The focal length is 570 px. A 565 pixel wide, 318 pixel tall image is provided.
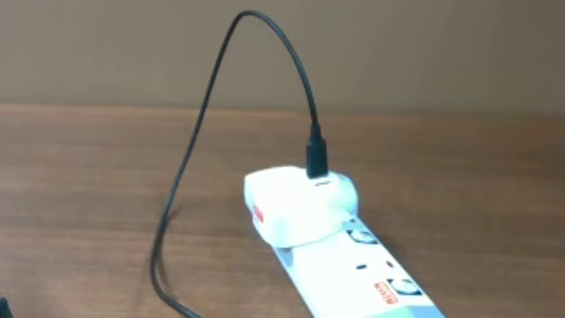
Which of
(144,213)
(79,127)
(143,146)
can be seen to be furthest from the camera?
(79,127)

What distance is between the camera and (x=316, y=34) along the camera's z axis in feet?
2.028

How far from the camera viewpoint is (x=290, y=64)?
63.4cm

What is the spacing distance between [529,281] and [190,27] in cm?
41.8

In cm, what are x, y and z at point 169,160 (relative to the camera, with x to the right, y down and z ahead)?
(-10.6, 0.1, 53.7)

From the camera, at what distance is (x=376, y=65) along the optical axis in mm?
634

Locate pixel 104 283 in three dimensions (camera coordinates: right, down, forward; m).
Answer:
(-0.118, 0.082, 0.383)

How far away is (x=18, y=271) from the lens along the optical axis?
15.47 inches

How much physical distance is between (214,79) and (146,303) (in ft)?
1.078

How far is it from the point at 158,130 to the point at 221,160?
9.4cm

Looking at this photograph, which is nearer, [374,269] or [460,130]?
[374,269]

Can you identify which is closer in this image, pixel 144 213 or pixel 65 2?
pixel 144 213

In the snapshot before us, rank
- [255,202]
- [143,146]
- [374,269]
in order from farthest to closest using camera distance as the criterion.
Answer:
[143,146]
[255,202]
[374,269]

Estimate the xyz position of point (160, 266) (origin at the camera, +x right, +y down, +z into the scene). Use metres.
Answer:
(-0.084, 0.074, 0.400)

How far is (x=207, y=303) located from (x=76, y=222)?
0.464ft

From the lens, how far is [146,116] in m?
0.624

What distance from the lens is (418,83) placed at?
64.3 cm

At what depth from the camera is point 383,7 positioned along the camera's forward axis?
603 millimetres

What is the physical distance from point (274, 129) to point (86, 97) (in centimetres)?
22.8

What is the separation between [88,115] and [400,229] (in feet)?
1.210

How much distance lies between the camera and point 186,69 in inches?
25.18

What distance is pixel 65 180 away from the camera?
19.72 inches

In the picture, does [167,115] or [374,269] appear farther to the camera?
[167,115]
